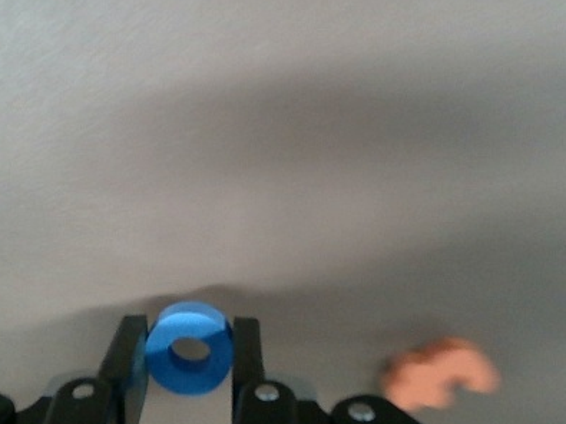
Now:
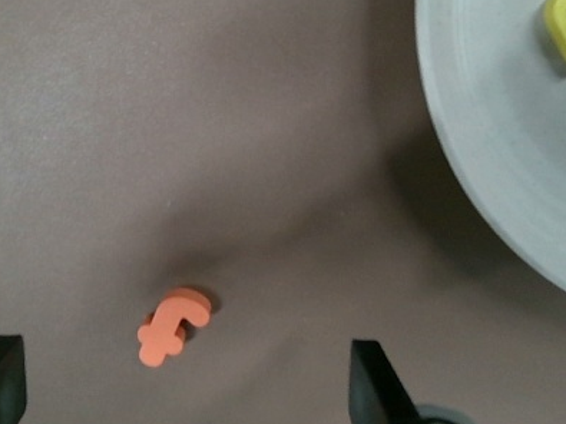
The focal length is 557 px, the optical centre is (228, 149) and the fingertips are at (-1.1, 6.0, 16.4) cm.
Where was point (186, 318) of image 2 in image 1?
[461, 374]
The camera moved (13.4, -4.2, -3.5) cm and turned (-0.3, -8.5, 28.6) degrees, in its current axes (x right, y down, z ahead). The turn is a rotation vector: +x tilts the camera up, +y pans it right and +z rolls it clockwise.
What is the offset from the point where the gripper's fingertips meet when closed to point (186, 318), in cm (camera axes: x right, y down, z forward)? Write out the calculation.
Match in image 1: (461, 374)
Lens distortion: small
Without the rotation = (461, 374) rotated by (0.3, 8.5, -28.6) degrees = (651, 218)
Parallax in x = 651 - 186 = 465 px
Pixels from centre = 651 - 228 = 423 px
Depth = (focal length · move right - pixels from centre · move ahead) / parallax = (557 · 13.4 - 423 · (-3.5)) / 465 = (7463.8 - (-1480.5)) / 465 = 8944.3 / 465 = 19.2 cm
Right of the camera = (x - centre x) · depth / focal length = (186 - 228) · 19.2 / 557 = -1.4 cm
Down from the camera = (y - centre y) · depth / focal length = (318 - 149) · 19.2 / 557 = 5.8 cm
From the fingertips = (right, down, depth) - fingertips = (-1.4, 5.8, 19.2) - (-1.1, 6.0, 16.4) = (-0.3, -0.2, 2.8) cm
Between the fingers? no
